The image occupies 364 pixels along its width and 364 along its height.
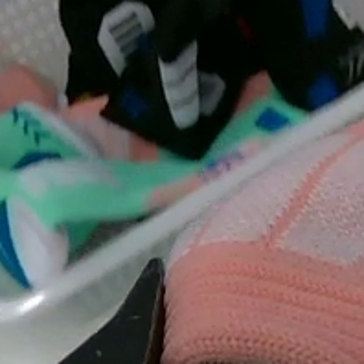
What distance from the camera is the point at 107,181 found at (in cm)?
38.4

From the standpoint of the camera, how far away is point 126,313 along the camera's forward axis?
0.113 m

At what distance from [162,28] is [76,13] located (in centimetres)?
11.2

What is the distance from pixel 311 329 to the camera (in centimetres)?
9.2

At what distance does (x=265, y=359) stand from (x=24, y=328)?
396 mm

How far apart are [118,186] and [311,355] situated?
0.297 metres

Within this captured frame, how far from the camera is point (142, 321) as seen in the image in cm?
10.9

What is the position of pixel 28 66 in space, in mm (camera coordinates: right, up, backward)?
(-112, 84, -531)

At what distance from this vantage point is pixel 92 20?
507 mm

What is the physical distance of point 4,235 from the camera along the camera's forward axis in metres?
0.383

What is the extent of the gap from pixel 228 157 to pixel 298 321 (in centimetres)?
30.2

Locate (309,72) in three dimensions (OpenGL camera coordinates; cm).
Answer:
(7.9, 6.8, -44.4)

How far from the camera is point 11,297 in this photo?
0.380 metres

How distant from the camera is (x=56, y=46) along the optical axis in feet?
1.811

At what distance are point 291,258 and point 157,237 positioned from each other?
262 mm

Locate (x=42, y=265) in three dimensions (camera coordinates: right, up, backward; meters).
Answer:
(-0.070, -0.042, -0.364)

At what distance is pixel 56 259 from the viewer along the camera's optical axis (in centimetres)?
35.9
